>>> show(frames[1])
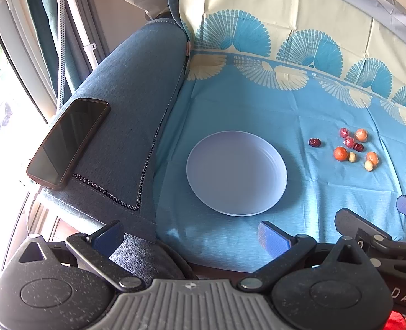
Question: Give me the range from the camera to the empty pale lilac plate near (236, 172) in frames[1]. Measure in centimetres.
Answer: 41.3 centimetres

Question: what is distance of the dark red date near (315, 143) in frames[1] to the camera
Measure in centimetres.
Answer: 45.6 centimetres

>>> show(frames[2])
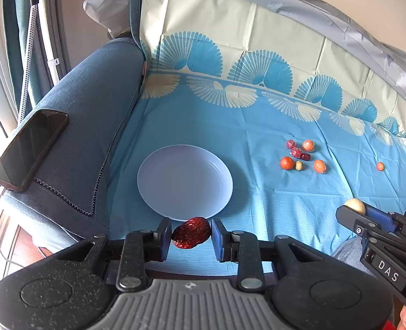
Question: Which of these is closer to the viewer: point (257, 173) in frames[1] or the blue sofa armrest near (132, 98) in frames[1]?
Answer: the blue sofa armrest near (132, 98) in frames[1]

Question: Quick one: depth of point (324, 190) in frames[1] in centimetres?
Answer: 39.0 centimetres

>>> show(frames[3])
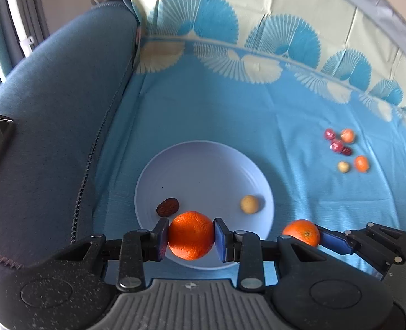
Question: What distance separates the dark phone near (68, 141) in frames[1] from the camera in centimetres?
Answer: 25.2 centimetres

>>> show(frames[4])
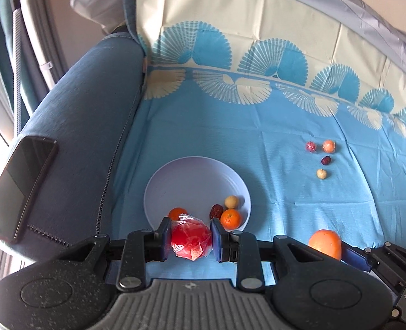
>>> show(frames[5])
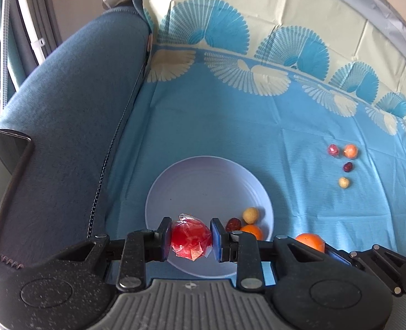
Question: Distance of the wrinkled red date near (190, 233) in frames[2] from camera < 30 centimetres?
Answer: yep

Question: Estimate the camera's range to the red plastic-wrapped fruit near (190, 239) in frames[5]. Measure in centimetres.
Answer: 13.1 centimetres

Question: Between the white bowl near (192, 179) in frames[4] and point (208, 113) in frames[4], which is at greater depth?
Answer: point (208, 113) in frames[4]

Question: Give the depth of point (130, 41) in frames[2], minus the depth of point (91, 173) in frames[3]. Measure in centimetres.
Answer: 35.7 centimetres

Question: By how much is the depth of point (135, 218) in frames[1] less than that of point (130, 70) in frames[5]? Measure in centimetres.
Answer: 10.4 centimetres

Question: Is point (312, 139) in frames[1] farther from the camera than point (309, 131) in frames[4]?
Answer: nope

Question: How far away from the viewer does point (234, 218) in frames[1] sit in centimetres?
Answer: 36.3 centimetres

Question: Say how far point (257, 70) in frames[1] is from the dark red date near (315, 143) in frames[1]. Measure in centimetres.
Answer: 34.0 centimetres

